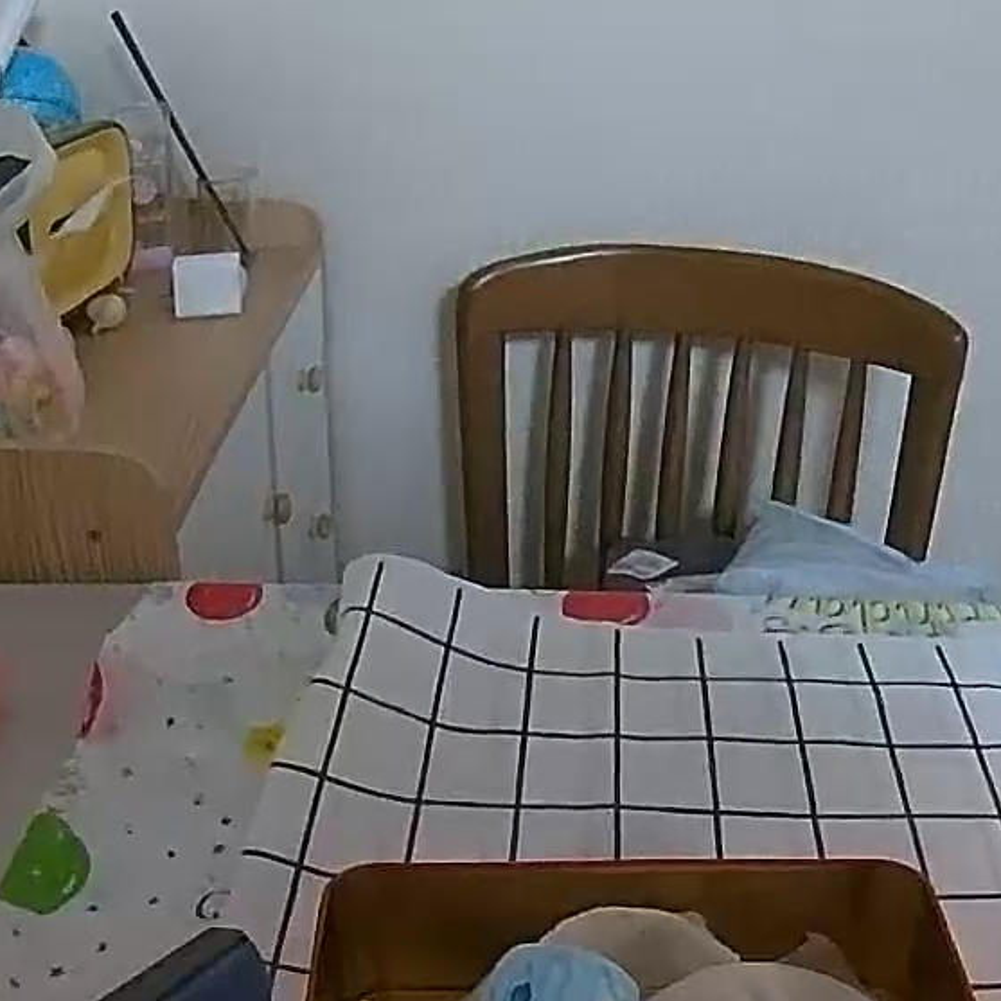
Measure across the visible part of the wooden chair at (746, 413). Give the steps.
Physical span: about 44.8 cm
Endpoints: (453, 419), (956, 409)
Apparent span = sqrt((956 - 453)^2 + (419 - 409)^2) = 503 px
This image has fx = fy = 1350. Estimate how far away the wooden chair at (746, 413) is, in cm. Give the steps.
Distance = focal length * physical span / apparent span = 1350 * 44.8 / 503 = 120.2 cm
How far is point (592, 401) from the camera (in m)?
1.245
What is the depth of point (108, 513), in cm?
63.1
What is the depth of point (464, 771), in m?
0.523
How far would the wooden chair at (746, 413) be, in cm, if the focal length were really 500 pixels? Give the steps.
Distance = focal length * physical span / apparent span = 500 * 44.8 / 503 = 44.5 cm
